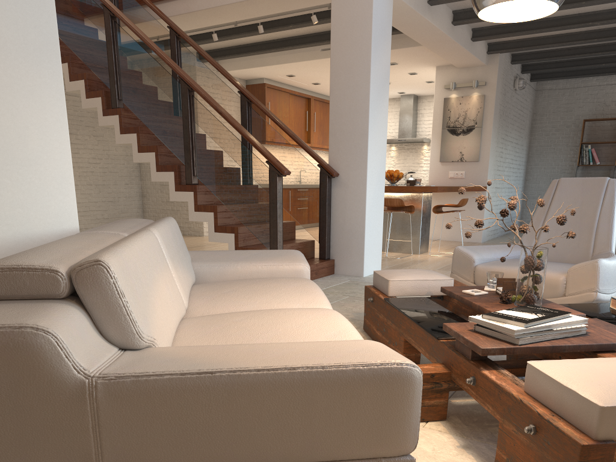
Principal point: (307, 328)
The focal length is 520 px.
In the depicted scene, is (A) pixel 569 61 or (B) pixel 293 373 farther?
(A) pixel 569 61

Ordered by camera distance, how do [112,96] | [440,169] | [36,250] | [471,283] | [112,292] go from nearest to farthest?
1. [112,292]
2. [36,250]
3. [471,283]
4. [112,96]
5. [440,169]

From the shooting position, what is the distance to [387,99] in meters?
5.36

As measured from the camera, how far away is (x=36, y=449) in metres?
1.18

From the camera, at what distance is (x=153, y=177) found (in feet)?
17.7

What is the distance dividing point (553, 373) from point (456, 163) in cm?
799

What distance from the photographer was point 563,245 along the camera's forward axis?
12.3 ft

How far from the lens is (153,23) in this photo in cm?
613

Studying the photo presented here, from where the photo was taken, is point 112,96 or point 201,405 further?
point 112,96

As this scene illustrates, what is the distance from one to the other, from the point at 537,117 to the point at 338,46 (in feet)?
24.8

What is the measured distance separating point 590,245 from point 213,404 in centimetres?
332

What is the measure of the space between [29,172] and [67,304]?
4.47 ft

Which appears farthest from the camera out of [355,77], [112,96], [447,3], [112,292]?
[447,3]

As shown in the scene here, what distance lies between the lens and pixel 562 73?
9.94 metres

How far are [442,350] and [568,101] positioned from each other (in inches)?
421

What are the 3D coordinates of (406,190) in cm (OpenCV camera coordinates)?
(128, -178, 678)

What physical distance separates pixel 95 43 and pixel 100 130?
3.98m

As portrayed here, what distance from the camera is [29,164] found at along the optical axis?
235cm

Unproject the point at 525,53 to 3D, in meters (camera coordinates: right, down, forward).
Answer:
(3.56, -4.50, 8.59)

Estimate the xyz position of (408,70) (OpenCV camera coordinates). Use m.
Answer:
(1.71, -4.39, 8.90)

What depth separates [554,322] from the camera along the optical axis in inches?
77.7

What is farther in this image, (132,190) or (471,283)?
(132,190)

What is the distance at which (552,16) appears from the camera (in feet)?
22.2
